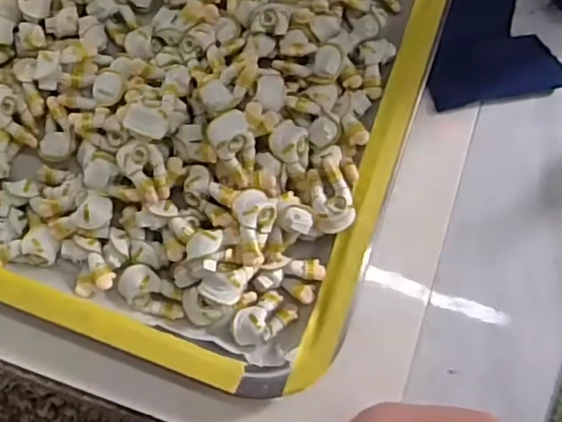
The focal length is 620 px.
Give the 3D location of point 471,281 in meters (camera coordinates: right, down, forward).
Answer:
(0.090, 0.033, 0.309)

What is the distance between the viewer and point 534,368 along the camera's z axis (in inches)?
11.87

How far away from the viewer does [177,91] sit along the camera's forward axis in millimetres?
280

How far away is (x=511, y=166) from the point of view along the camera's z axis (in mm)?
324

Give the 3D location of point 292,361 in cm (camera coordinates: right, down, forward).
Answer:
(0.3, 6.5, 27.4)

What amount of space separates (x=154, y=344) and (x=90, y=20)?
164mm

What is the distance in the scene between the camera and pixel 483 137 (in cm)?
32.7

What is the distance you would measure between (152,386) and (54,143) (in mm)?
124

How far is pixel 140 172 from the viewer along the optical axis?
270 millimetres

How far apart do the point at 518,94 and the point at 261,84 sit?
0.459 feet

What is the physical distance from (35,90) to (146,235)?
0.296 feet

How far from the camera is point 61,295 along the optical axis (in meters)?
0.273

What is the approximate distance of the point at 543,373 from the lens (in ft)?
0.986

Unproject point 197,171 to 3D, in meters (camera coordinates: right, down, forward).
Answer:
(-0.040, -0.019, 0.283)

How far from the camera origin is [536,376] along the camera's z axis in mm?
300

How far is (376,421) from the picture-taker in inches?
10.04
